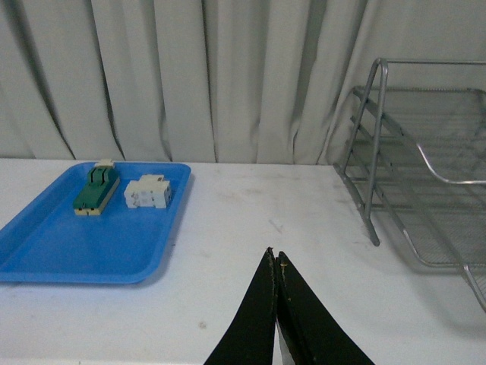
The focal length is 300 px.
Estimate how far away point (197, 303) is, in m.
0.395
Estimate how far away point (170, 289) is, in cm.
41.3
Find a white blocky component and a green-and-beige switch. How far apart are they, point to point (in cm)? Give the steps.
White blocky component: pixel (148, 192), depth ≈ 55.2 cm
Green-and-beige switch: pixel (96, 189), depth ≈ 56.8 cm
Gap across the image ≈ 10.3 cm
Depth gap = 56.8 - 55.2 = 1.6 cm
Distance = sqrt(gap across the image^2 + depth gap^2) = sqrt(10.3^2 + 1.6^2) = 10.4 cm
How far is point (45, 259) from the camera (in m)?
0.456
